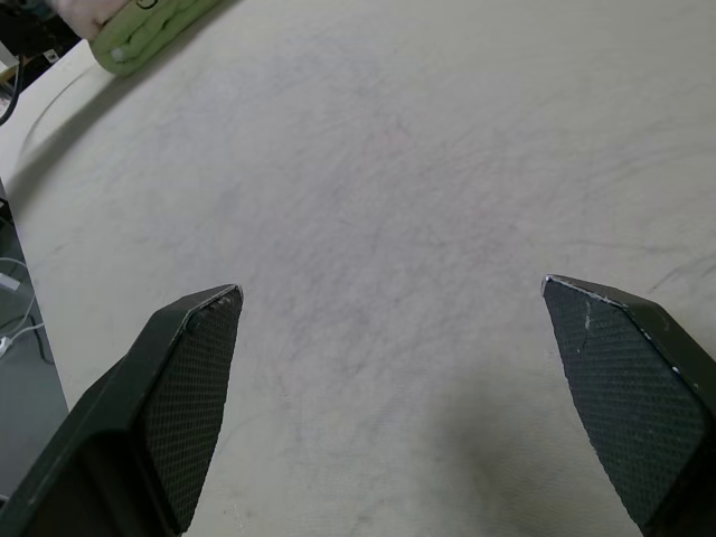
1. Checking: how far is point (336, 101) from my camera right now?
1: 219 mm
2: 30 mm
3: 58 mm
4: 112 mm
1: 219 mm
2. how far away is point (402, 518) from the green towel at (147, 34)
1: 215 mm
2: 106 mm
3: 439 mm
3: 439 mm
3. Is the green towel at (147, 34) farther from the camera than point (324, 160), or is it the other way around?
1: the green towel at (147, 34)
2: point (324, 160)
1: the green towel at (147, 34)
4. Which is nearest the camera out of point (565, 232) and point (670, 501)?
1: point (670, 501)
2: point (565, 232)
1: point (670, 501)
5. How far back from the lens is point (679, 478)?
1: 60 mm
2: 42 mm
1: 60 mm
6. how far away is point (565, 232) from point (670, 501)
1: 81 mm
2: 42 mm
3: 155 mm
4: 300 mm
1: 81 mm
